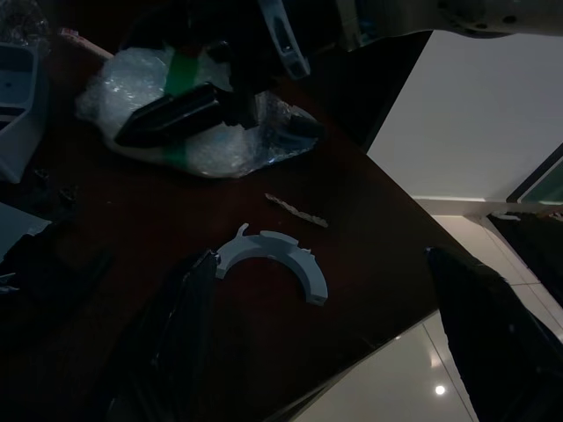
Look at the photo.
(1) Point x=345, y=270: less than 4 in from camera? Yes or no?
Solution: No.
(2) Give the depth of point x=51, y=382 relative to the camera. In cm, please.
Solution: Around 13.3 cm.
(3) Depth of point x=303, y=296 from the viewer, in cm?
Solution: Around 19.7 cm.
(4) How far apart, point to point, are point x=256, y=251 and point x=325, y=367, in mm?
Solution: Around 74 mm.
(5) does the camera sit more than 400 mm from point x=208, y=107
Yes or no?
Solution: No.
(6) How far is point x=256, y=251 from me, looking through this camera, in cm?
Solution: Around 20.9 cm.
